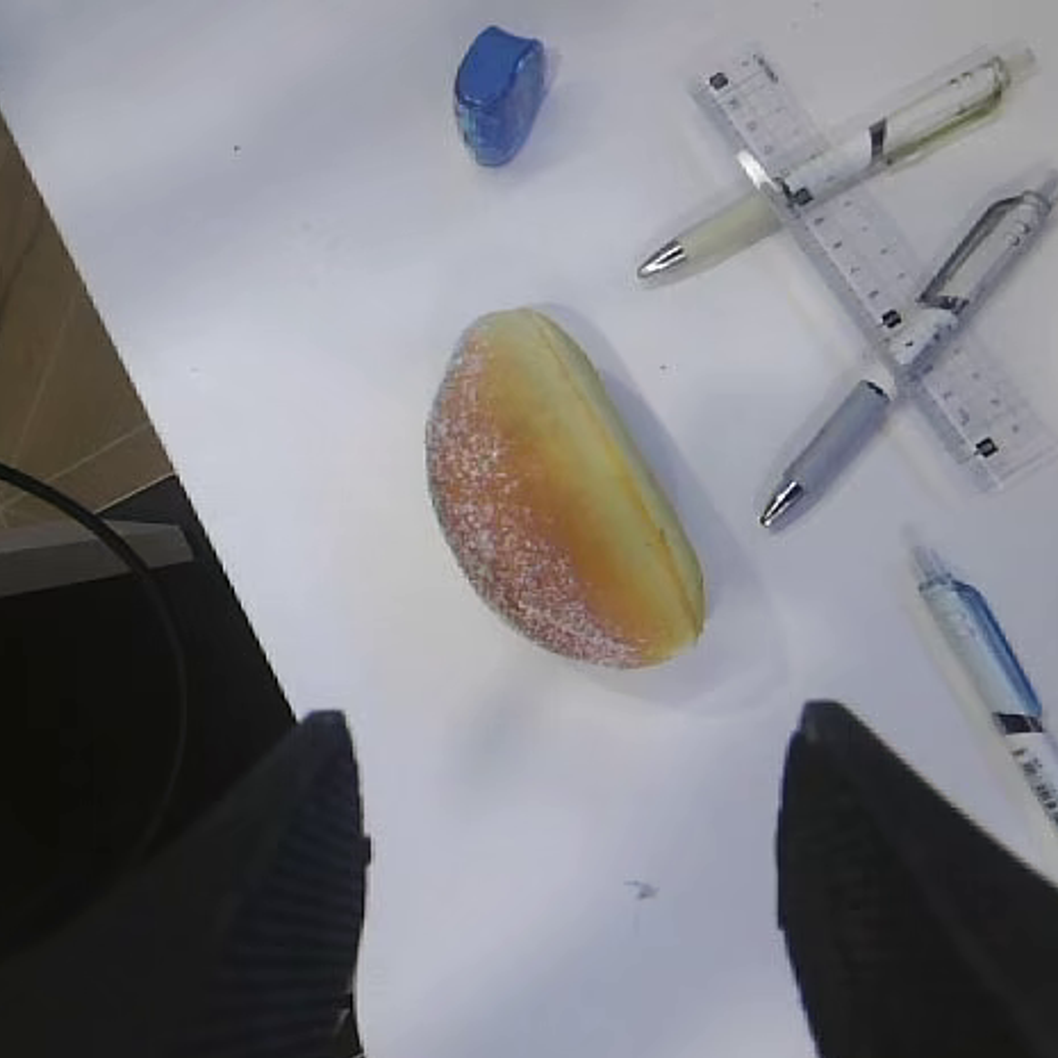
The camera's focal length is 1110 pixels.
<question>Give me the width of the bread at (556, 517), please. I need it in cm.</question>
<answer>5.8</answer>
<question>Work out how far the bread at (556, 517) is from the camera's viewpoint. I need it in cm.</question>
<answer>30.2</answer>
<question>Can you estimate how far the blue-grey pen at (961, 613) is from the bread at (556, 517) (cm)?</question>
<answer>12.9</answer>
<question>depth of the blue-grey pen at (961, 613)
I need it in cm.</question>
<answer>33.6</answer>
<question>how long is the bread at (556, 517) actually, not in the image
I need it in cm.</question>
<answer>10.6</answer>
